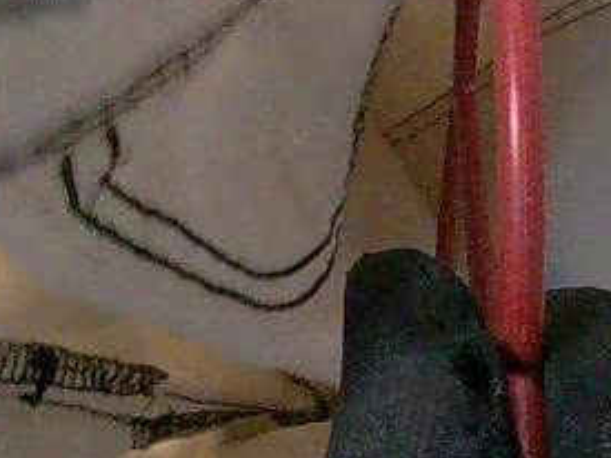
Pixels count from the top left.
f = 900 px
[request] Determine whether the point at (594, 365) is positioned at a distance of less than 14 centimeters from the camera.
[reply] Yep
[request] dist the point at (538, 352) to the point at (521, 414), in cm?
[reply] Looks like 0.6 centimeters.
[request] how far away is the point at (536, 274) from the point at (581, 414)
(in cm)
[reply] Best guess: 1.3 centimeters.
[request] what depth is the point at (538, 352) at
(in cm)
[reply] 7.3 centimeters.
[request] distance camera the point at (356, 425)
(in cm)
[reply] It's about 6.8 centimeters away.
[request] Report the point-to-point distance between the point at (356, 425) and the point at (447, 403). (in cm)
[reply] About 0.7 centimeters, straight-line.
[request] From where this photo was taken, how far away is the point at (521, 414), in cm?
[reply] Roughly 7.0 centimeters.
